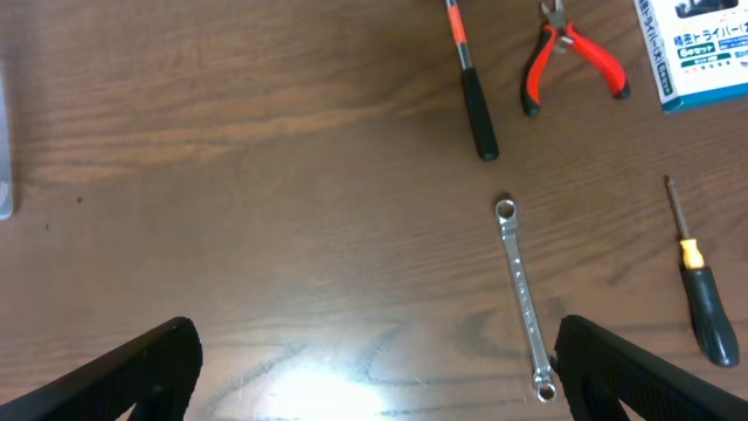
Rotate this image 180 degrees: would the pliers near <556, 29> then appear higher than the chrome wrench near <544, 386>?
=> no
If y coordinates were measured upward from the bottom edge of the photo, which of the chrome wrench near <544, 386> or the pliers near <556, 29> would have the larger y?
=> the pliers
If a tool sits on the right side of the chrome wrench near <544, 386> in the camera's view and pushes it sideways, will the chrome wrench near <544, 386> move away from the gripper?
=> no
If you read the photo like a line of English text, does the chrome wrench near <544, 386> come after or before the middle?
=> after
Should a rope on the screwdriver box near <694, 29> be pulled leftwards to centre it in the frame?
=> yes
